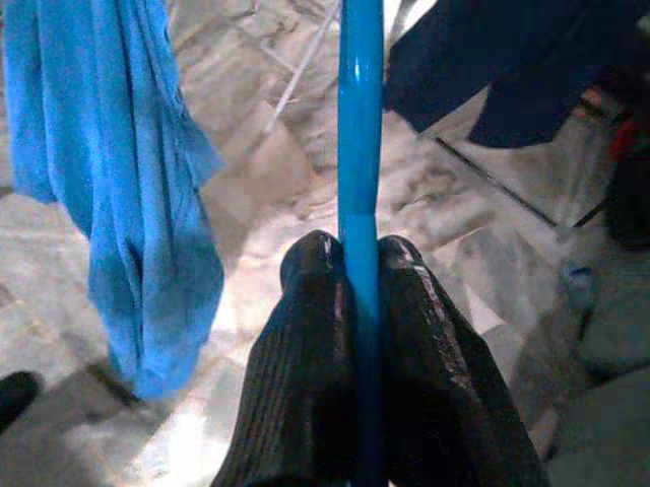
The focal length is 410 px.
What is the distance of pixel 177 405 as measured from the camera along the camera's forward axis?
0.769 metres

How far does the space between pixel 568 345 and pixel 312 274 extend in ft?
3.925

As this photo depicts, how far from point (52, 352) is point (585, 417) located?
1.069 metres

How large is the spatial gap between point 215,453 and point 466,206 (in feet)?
3.023

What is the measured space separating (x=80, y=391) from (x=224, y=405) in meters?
0.258

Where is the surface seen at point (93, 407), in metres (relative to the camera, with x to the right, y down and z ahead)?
(-0.413, 0.301, 0.731)

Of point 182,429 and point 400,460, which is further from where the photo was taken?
point 182,429

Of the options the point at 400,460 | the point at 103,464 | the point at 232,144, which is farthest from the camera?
the point at 232,144

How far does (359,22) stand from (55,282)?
0.921 metres

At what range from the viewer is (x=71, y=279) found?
82.2 centimetres

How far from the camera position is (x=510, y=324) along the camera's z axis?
1.040 meters

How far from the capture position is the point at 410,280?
7.3 cm

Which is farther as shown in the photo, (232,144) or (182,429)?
(232,144)

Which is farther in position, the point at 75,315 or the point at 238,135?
the point at 238,135

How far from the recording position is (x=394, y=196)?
1.159 m

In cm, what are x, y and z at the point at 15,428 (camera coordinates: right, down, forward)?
(-51.5, 31.6, 68.3)

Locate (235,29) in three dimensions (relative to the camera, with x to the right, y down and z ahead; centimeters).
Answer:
(-29.0, -68.1, 132.4)

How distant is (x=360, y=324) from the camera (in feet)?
0.232

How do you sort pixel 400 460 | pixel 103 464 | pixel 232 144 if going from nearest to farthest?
pixel 400 460, pixel 103 464, pixel 232 144

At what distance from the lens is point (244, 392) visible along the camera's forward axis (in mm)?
61

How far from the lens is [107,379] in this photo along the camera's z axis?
756 mm

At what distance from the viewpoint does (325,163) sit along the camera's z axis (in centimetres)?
114.4

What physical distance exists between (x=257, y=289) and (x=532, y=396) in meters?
0.685
